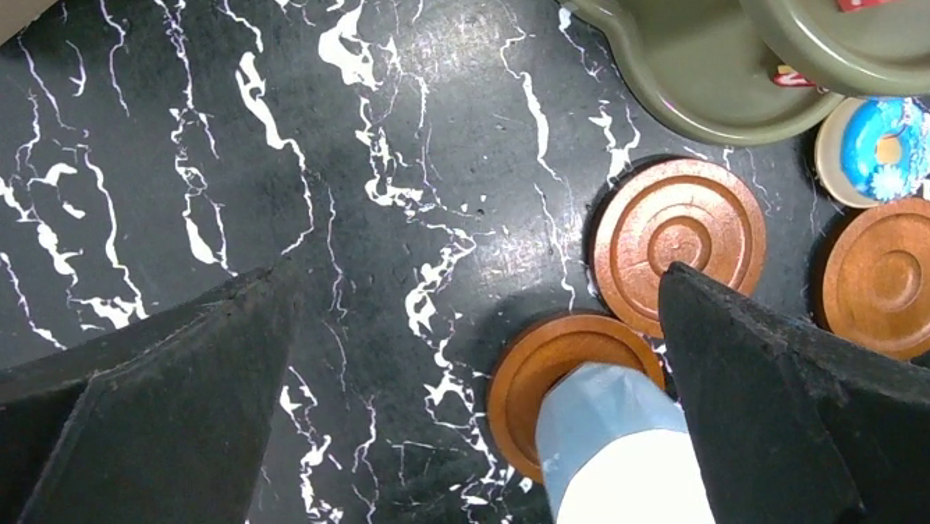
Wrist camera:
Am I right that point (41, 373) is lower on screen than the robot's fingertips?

yes

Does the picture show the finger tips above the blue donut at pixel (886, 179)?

no

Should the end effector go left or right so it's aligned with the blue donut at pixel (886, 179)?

right

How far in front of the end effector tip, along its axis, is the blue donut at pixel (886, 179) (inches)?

5.7

